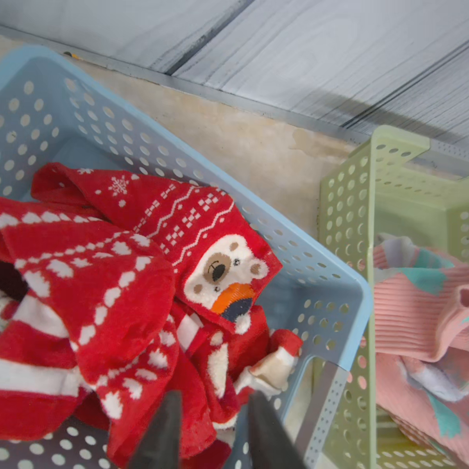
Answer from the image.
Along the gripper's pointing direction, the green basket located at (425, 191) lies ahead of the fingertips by 23.6 centimetres.
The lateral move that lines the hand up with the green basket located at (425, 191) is 25.2 centimetres to the right.
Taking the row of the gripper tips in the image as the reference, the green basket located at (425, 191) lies above it.
